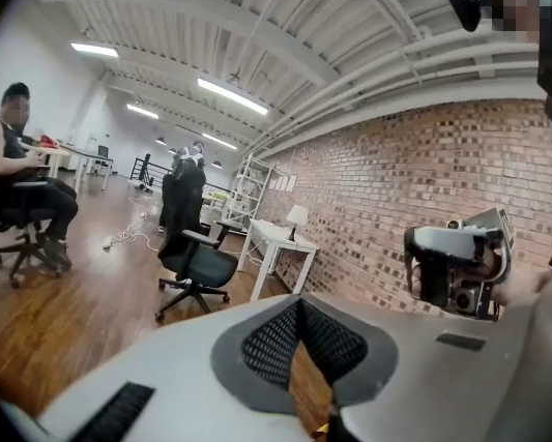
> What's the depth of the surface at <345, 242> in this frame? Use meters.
1.35
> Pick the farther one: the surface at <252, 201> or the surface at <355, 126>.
surface at <252, 201>
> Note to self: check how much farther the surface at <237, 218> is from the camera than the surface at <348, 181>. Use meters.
2.22
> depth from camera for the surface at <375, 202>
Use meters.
1.16
